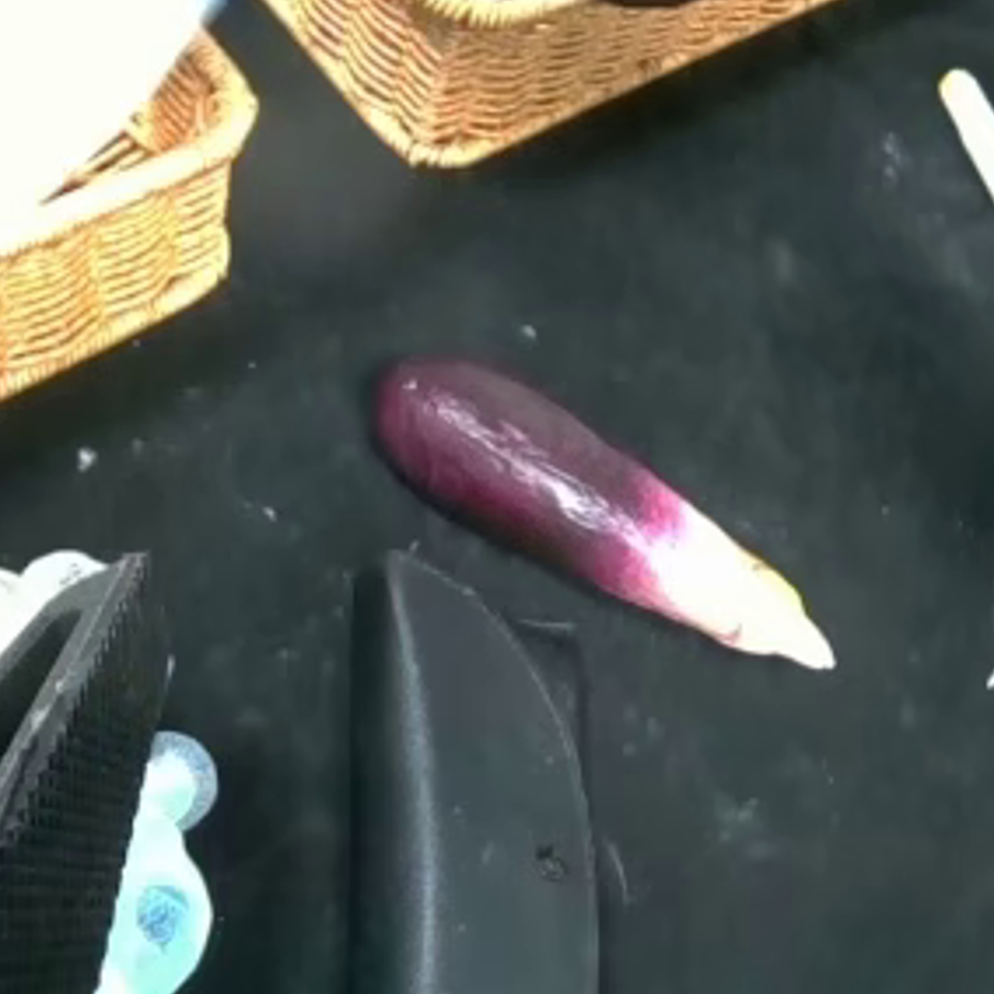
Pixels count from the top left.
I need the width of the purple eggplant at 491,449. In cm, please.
roughly 4.0 cm

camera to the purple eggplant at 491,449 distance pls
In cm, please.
34.6 cm.

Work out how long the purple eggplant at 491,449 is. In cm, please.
close to 15.3 cm

